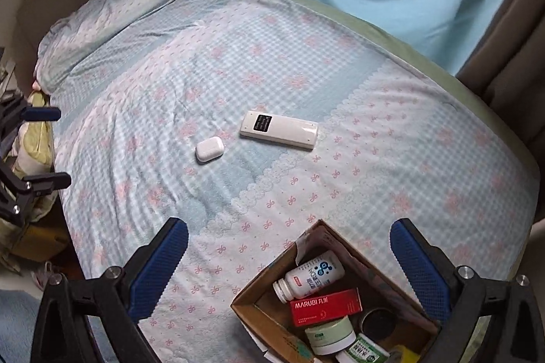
What is the real-world size of the remote control at its longest?
A. 8.0 centimetres
B. 15.5 centimetres
B.
For this image, determine the depth of the cardboard box near (266, 318).
A. 30.6 centimetres
B. 49.5 centimetres
A.
what is distance between the cardboard box near (266, 318) and the blue-checked floral sheet near (179, 76)
A. 166.7 centimetres
B. 100.4 centimetres
C. 60.4 centimetres
C.
